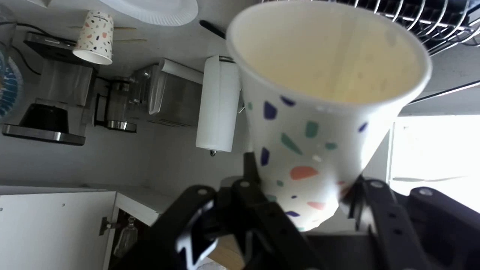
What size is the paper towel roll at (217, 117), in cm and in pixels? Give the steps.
True size ≈ 27.5 cm
Endpoints: (214, 150), (224, 62)
Size in pixels = √((224 - 214)² + (150 - 62)²) = 89 px
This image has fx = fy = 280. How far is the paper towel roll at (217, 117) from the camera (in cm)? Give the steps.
Distance from the camera = focal length · true size / size in pixels = 280 · 27.5 / 89 = 86.5 cm
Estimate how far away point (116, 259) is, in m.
1.012
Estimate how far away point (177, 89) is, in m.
1.016
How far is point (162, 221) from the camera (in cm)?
9.7
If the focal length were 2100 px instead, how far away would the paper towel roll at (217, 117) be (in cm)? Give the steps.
Distance from the camera = focal length · true size / size in pixels = 2100 · 27.5 / 89 = 648.9 cm
